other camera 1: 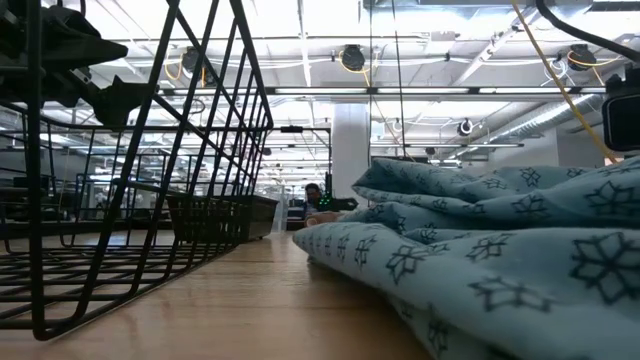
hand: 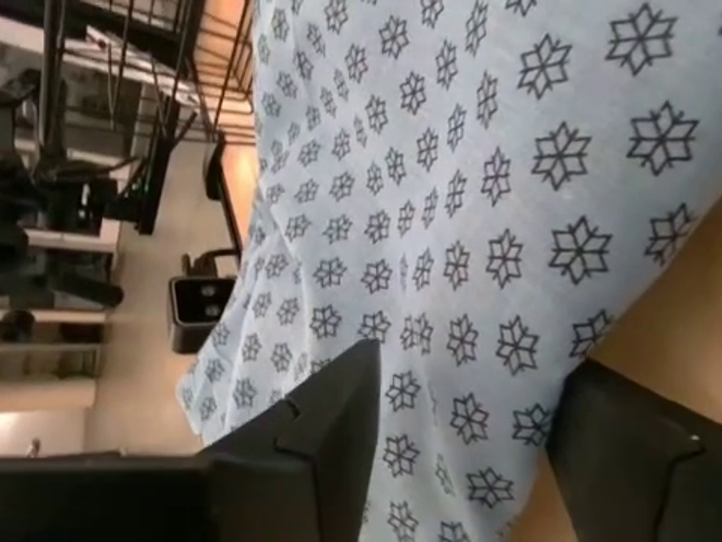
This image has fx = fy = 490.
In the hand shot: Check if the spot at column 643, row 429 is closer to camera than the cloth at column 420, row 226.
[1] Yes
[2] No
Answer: 1
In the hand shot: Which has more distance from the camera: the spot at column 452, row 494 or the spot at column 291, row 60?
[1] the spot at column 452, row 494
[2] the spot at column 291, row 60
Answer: 2
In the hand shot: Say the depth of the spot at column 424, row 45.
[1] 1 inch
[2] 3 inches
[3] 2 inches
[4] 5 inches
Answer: 4
